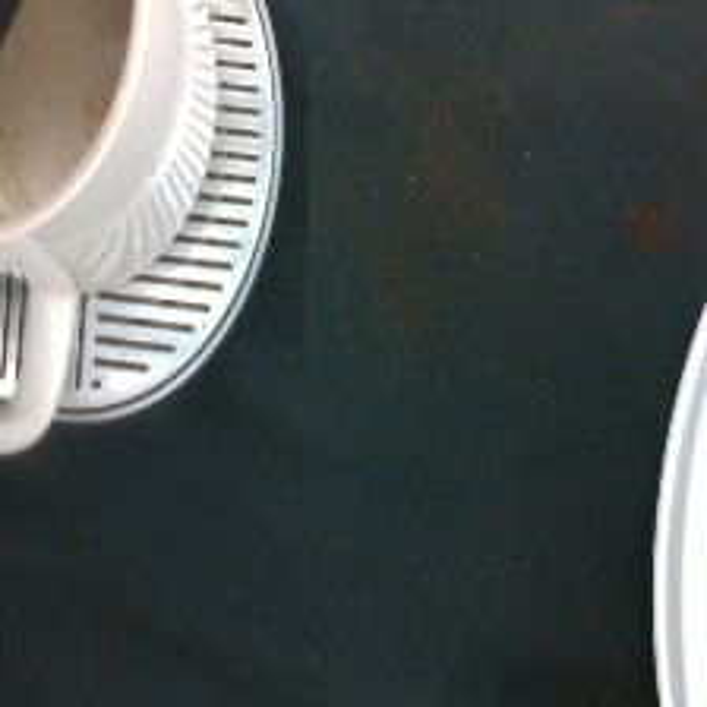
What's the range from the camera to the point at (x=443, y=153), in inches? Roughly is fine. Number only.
13
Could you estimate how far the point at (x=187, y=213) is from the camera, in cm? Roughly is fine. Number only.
29
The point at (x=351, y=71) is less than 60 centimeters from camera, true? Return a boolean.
true
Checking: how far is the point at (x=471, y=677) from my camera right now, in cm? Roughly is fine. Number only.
32
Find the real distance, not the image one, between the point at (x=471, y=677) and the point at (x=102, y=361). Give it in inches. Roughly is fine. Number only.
7
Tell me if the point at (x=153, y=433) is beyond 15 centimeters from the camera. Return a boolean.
true
